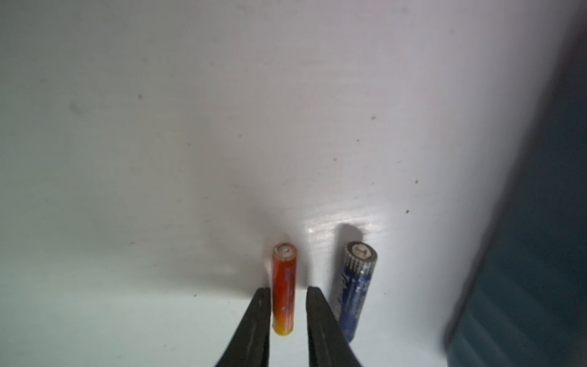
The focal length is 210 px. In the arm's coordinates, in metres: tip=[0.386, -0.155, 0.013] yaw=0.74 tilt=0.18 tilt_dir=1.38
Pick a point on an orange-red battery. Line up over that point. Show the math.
Orange-red battery: at (284, 286)
Going straight down, the gripper lands at: (291, 297)
Error right in the image ≈ -0.003 m
Error up in the image ≈ 0.011 m
Image right, in the arm's axes = (cos(yaw), sin(yaw)) = (cos(0.74), sin(0.74)) = (0.738, 0.674)
Image up, in the arm's axes = (-sin(yaw), cos(yaw)) = (-0.674, 0.738)
Move = error right * image right + error up * image up = -0.003 * (0.738, 0.674) + 0.011 * (-0.674, 0.738) = (-0.010, 0.006) m
Target = tip + move = (0.386, -0.155) + (-0.010, 0.006) = (0.376, -0.149) m
Length of the move = sqrt((-0.010)^2 + 0.006^2) = 0.012 m
Already lined up (within 0.02 m)? 0.012 < 0.02, so yes
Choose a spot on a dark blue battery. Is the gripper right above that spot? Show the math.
Dark blue battery: at (356, 286)
Going straight down, the gripper lands at: (291, 297)
Error right in the image ≈ 0.027 m
Error up in the image ≈ 0.010 m
Image right, in the arm's axes = (cos(yaw), sin(yaw)) = (cos(0.74), sin(0.74)) = (0.738, 0.674)
Image up, in the arm's axes = (-sin(yaw), cos(yaw)) = (-0.674, 0.738)
Move = error right * image right + error up * image up = 0.027 * (0.738, 0.674) + 0.010 * (-0.674, 0.738) = (0.013, 0.026) m
Target = tip + move = (0.386, -0.155) + (0.013, 0.026) = (0.399, -0.129) m
Length of the move = sqrt(0.013^2 + 0.026^2) = 0.029 m
Lined up (within 0.02 m)? 0.029 >= 0.02, so no
